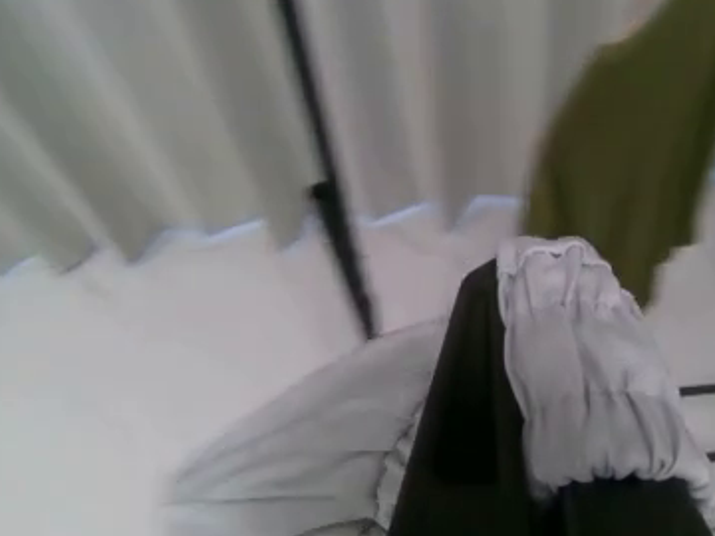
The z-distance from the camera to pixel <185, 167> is 152.2 centimetres.
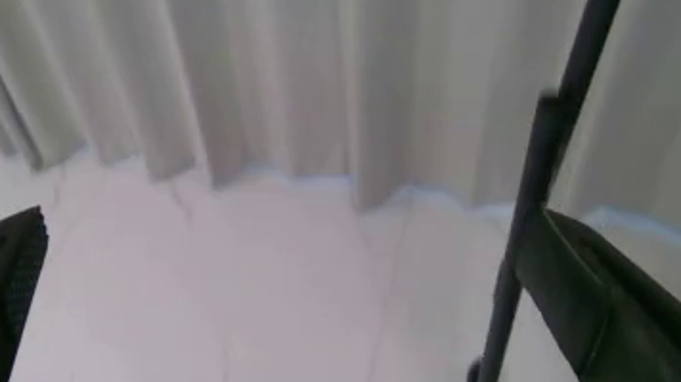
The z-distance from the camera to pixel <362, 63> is 127.7 centimetres.
